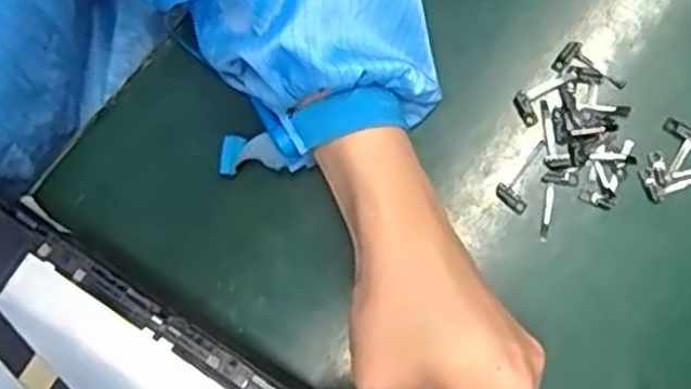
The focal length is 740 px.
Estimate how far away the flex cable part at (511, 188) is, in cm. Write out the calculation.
Endpoints: (540, 140), (517, 214)
True span: about 3.9 cm
Span in the image = sqrt((540 - 517)^2 + (214 - 140)^2) = 77 px
Depth = focal length * true span / span in the image = 740 * 3.9 / 77 = 37.5 cm
